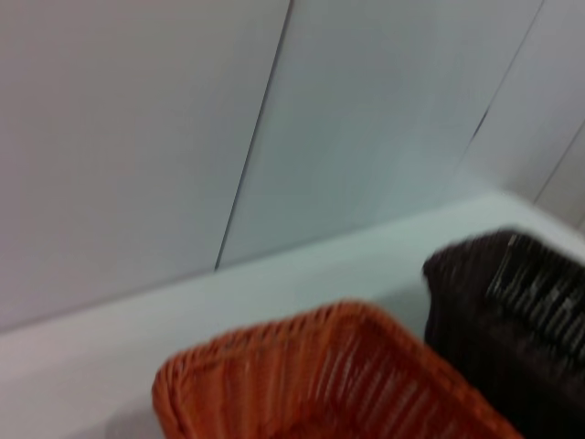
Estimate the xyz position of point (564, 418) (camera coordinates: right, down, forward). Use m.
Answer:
(0.216, 0.153, 0.437)

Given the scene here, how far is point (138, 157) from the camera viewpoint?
41.4 centimetres

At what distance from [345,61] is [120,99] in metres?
0.209

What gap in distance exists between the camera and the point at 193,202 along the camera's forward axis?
491 mm

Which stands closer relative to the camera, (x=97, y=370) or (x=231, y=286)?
(x=97, y=370)

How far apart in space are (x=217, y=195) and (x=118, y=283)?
119 millimetres

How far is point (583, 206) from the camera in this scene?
1212 mm

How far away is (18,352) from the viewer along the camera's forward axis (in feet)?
1.529

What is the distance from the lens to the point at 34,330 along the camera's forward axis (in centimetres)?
48.3

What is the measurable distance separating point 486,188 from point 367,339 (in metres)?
0.540

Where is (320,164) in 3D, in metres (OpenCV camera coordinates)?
(0.036, -0.060, 0.582)

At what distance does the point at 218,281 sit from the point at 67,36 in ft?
1.053

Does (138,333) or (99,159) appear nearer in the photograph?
(99,159)

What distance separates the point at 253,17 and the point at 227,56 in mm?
33

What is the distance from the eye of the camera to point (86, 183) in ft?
1.307

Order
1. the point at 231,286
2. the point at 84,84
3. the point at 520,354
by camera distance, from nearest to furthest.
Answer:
1. the point at 84,84
2. the point at 520,354
3. the point at 231,286

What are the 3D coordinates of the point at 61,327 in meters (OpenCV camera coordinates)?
(-0.197, 0.093, 0.492)

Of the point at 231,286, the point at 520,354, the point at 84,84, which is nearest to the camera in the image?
the point at 84,84

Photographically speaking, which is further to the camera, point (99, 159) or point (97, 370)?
point (97, 370)

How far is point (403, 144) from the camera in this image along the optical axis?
2.149ft

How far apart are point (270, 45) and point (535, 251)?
42.5 centimetres

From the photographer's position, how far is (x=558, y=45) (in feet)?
2.413

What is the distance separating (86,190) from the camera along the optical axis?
1.321 feet
